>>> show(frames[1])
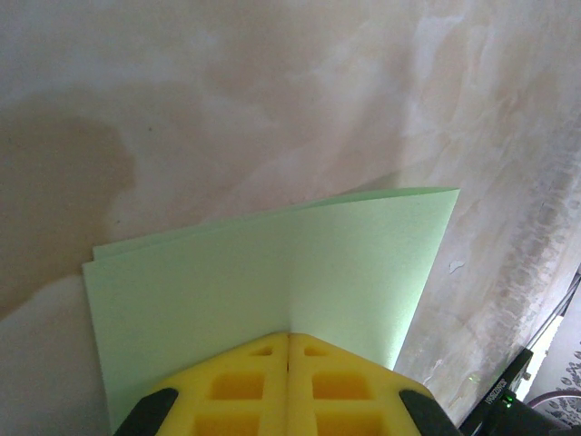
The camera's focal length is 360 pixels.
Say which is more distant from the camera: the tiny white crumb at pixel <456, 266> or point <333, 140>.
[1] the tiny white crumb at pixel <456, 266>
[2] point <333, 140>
1
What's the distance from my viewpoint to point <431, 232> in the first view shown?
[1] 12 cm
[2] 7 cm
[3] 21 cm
1
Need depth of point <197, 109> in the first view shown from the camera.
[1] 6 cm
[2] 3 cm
1
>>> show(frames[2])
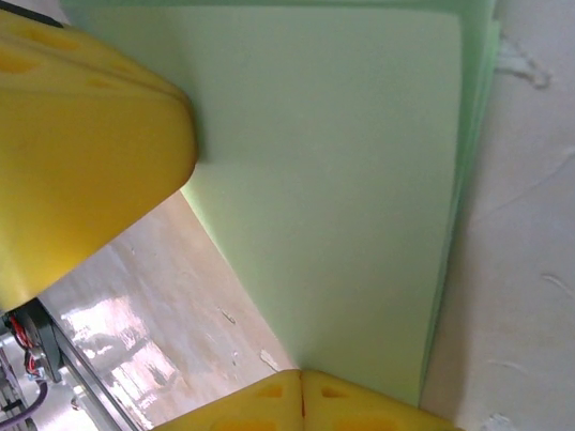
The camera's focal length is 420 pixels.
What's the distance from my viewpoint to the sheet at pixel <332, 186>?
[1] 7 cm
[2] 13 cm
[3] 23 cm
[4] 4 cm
1
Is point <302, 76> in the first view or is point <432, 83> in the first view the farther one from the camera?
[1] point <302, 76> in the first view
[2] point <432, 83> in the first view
2
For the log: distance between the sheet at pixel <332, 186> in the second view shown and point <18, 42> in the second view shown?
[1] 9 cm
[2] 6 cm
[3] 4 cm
2
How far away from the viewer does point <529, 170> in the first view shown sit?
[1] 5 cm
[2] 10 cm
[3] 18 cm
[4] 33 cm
3
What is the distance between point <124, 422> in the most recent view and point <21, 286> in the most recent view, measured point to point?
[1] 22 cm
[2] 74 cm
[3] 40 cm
1
